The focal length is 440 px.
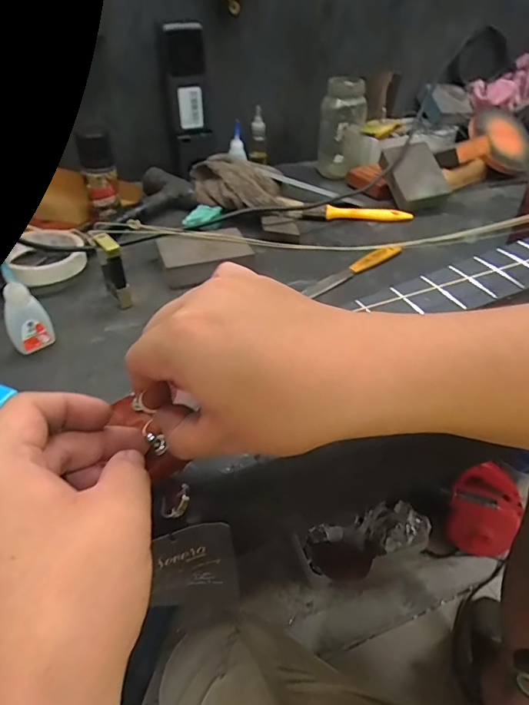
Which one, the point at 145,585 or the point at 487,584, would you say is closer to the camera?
the point at 145,585

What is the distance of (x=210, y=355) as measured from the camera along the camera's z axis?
0.646 feet

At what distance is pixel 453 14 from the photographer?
75.6 centimetres

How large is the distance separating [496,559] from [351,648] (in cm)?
37.8

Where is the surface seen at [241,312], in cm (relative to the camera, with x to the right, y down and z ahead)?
(-1.1, -1.9, 21.0)

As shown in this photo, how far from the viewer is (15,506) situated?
161mm

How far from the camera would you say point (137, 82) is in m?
0.601

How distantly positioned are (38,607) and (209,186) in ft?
1.804

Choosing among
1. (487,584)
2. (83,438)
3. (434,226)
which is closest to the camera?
(83,438)

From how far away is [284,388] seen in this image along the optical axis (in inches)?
7.79

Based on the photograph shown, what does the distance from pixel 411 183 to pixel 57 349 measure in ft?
1.624

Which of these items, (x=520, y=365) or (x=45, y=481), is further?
(x=520, y=365)

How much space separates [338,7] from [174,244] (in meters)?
0.482

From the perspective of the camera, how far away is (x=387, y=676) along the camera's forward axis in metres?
0.847

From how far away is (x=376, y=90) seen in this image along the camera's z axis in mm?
731

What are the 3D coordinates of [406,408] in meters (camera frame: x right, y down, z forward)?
(0.066, 0.026, 0.206)

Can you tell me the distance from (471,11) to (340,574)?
3.450 feet

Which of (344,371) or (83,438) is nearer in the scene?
(344,371)

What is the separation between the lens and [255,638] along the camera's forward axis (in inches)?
16.57

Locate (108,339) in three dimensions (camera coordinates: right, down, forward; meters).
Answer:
(-0.148, -0.012, 0.422)

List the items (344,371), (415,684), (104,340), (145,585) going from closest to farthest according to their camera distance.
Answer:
(145,585)
(344,371)
(104,340)
(415,684)

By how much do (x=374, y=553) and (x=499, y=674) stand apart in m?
0.275

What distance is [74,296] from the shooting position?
1.539ft
